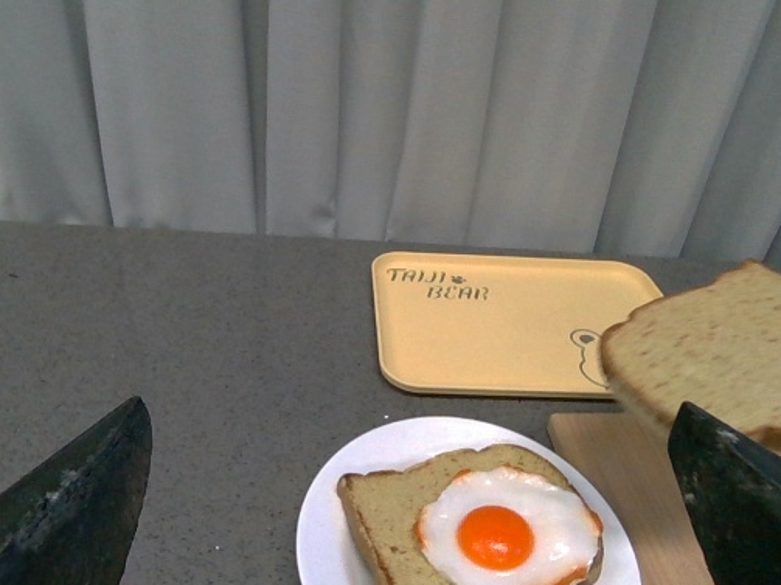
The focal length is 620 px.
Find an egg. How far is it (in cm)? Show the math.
Pixel: (513, 537)
Opposite edges: (437, 500), (586, 574)
Span in pixels = sqrt((586 - 437)**2 + (574 - 500)**2) = 166 px
True span ~ 8.7 cm
Distance from the camera = focal length * true span / span in pixels = 620 * 8.7 / 166 = 32.5 cm
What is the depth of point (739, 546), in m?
0.08
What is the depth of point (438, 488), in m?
0.36
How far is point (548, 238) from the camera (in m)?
0.75
